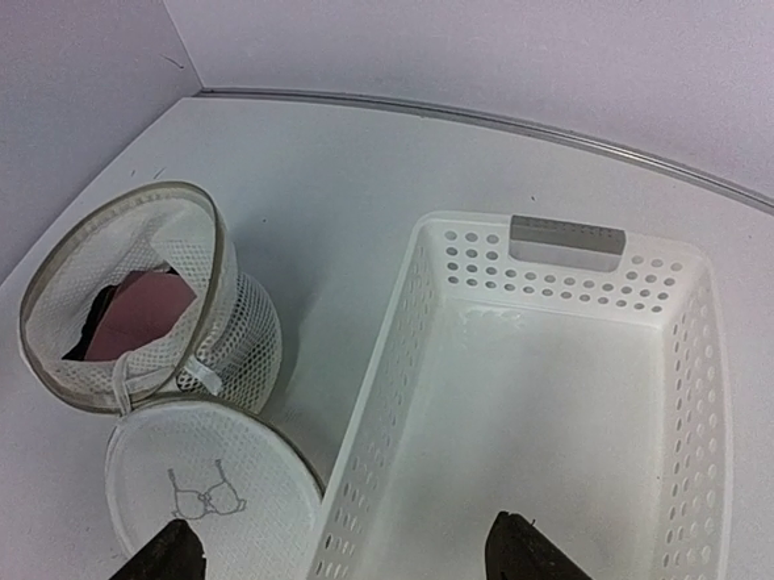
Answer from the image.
Prompt: When packing items in order from the camera's right side to its left side, would the gripper be packed before the round lid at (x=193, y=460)?
Response: yes

Prompt: Which direction, left or right, would you tug the pink garment at (x=150, y=301) to get it farther from the middle of the image?
Response: left

Prompt: Which side of the photo is the basket at (x=220, y=349) on, right or left?
Response: left

